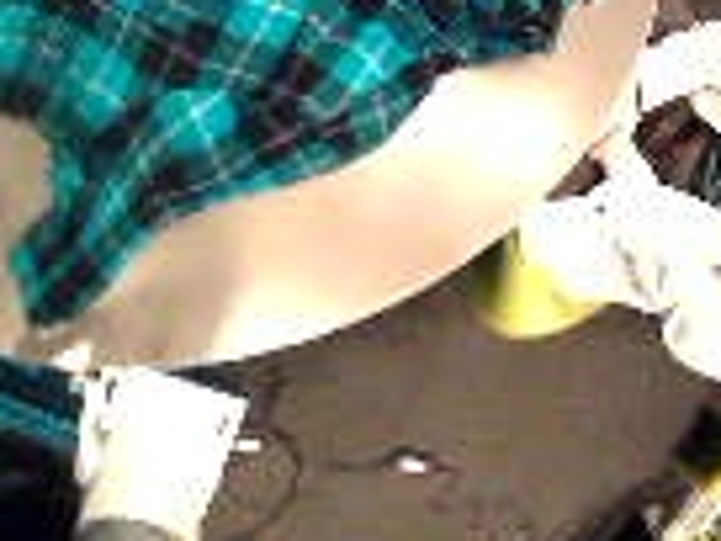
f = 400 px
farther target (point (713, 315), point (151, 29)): point (713, 315)
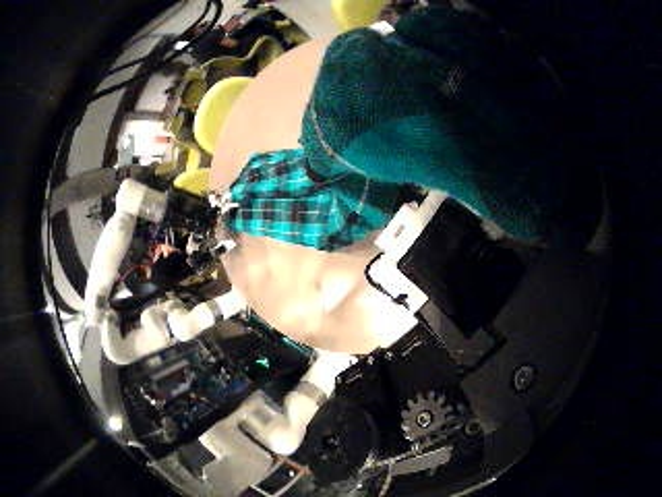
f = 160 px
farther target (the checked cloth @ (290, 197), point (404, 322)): the checked cloth @ (290, 197)
